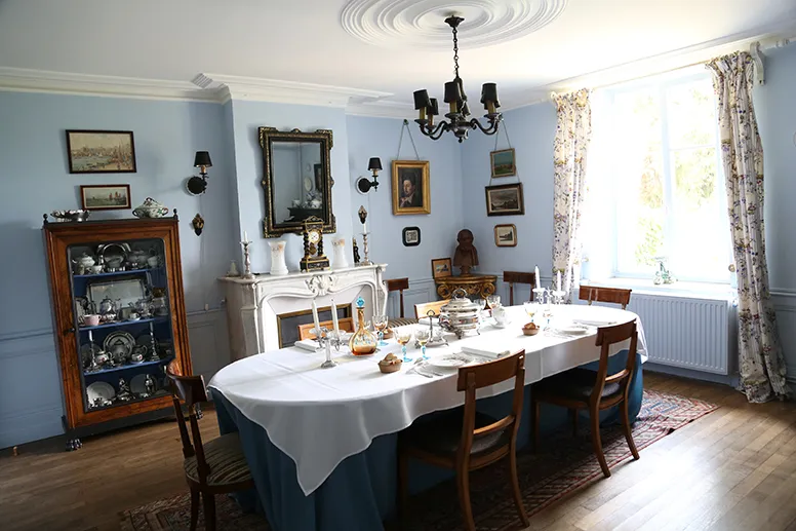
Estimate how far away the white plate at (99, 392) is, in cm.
451.6
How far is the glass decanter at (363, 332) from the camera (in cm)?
320.4
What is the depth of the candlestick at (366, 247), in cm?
579.3
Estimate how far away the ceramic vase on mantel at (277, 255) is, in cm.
510.2
